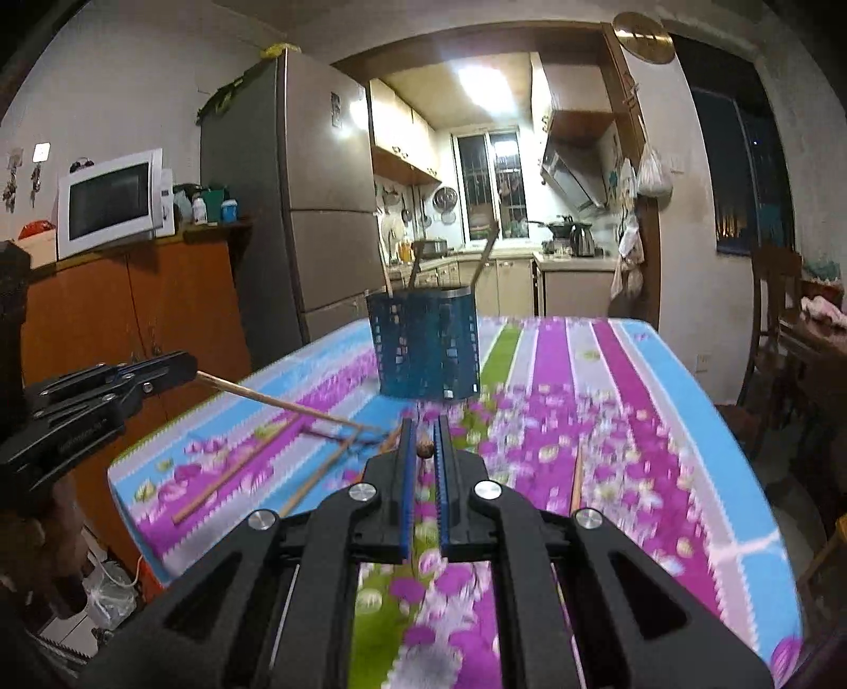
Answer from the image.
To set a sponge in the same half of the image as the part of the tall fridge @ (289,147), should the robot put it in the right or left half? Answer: left
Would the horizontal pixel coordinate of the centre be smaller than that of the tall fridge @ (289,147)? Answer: no
